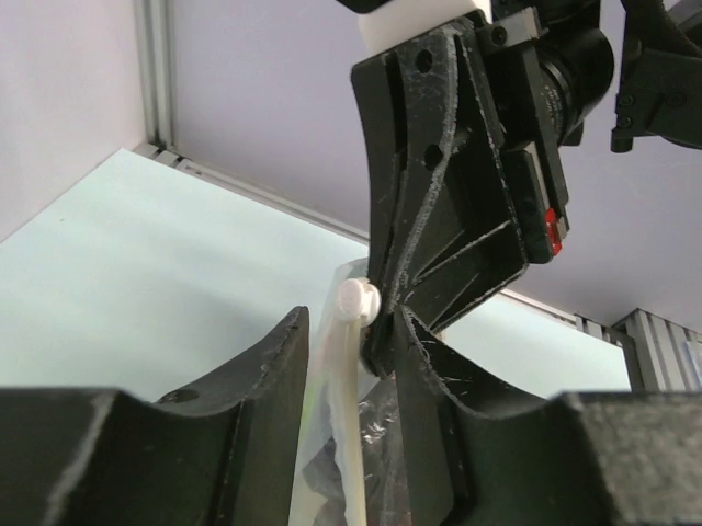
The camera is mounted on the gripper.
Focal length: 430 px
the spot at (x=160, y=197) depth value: 50.2 centimeters
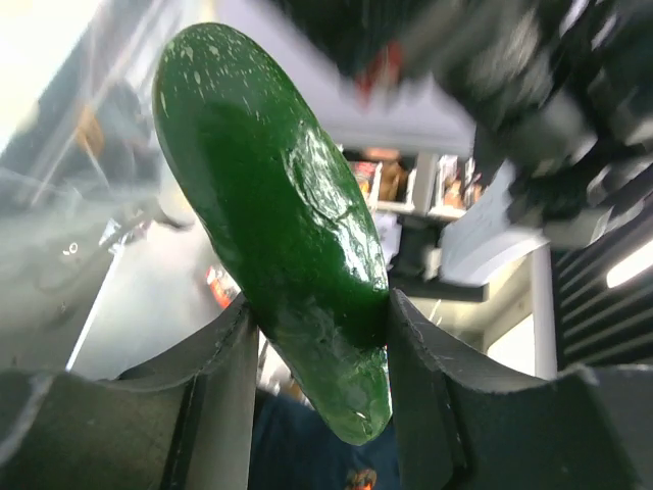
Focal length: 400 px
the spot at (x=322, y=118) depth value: 72.0 centimeters
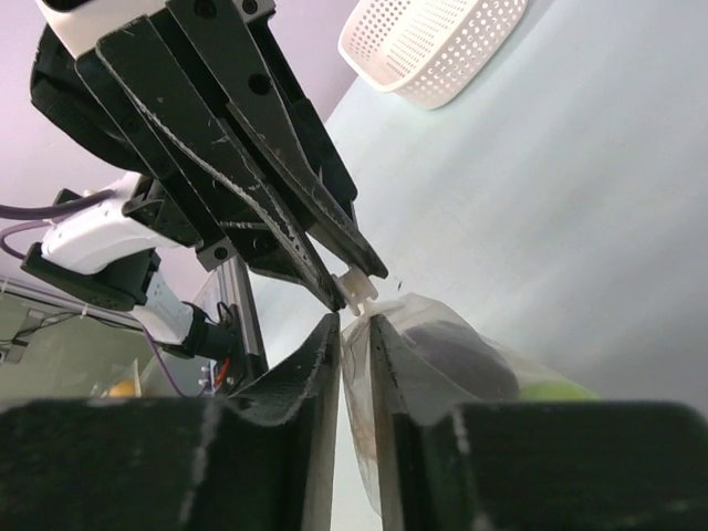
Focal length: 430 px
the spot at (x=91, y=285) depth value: 46.0 centimeters
